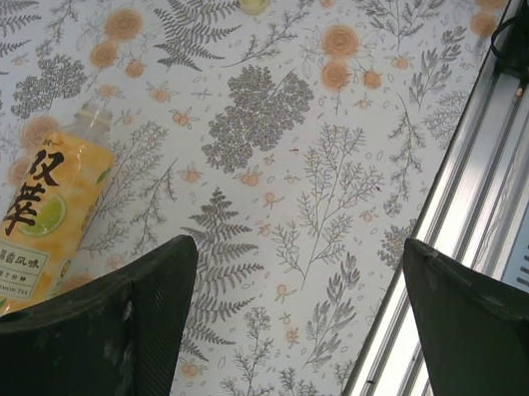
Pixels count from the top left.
| remaining stroke from the fingertips to the bottle located at (24, 266) | 3 inches |
| the bottle located at (24, 266) side relative to gripper (left/right) | Left |
